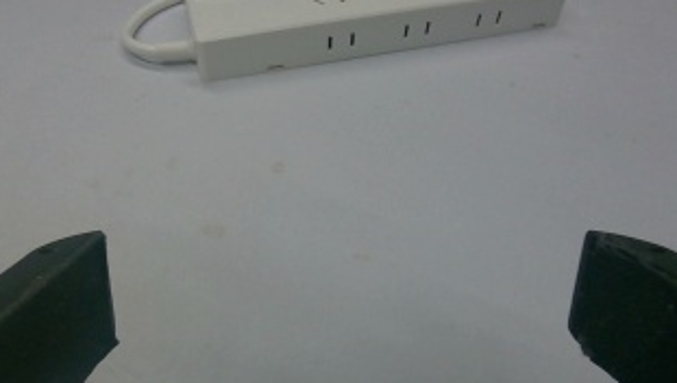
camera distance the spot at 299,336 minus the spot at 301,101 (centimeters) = -9
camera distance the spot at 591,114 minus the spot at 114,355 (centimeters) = 10
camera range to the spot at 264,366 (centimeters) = 15
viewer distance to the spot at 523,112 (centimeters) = 24
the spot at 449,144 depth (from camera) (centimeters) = 22
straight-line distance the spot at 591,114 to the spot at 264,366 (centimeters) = 20
